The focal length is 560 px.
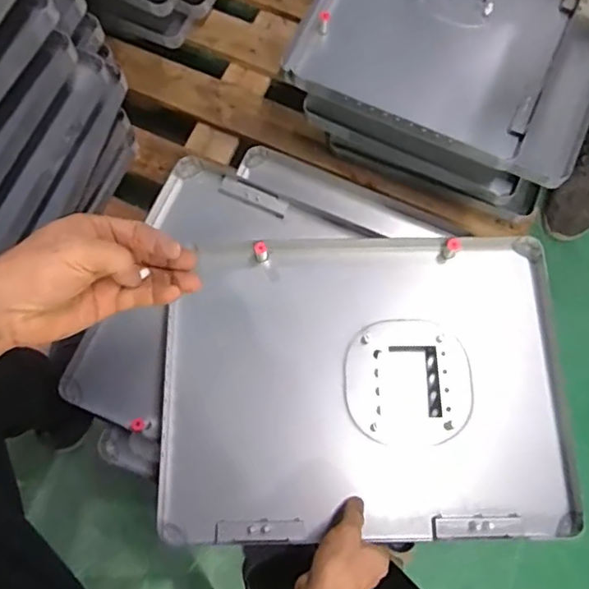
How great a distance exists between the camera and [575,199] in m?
1.015

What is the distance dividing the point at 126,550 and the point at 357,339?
1.749ft

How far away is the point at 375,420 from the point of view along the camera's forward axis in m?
0.658

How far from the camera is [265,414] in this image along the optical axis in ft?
2.216

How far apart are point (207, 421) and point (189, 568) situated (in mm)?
368

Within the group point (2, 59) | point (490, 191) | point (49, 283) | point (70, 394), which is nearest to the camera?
point (49, 283)

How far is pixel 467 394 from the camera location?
665 millimetres

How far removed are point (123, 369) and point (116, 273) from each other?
0.356 m

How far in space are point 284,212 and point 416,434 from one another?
0.327m

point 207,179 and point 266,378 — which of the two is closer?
point 266,378

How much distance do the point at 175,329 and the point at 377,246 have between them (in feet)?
0.892

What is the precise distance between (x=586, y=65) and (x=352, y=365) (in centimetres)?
59.0

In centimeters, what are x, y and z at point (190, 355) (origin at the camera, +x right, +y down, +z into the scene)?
(-12.6, 7.4, 68.3)

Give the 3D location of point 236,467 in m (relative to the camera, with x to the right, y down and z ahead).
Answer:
(-0.067, 0.201, 0.655)

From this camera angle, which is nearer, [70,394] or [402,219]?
[70,394]

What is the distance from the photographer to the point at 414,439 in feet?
2.145

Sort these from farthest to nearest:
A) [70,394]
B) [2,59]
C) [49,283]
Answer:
[70,394]
[2,59]
[49,283]

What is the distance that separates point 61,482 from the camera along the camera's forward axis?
0.911m

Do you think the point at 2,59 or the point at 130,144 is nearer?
the point at 2,59

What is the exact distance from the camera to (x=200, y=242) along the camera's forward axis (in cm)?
73.6

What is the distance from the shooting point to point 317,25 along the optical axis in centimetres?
84.4

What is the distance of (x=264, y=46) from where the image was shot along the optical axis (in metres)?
0.995

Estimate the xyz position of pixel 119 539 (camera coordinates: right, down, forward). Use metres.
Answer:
(-0.279, 0.390, 0.898)
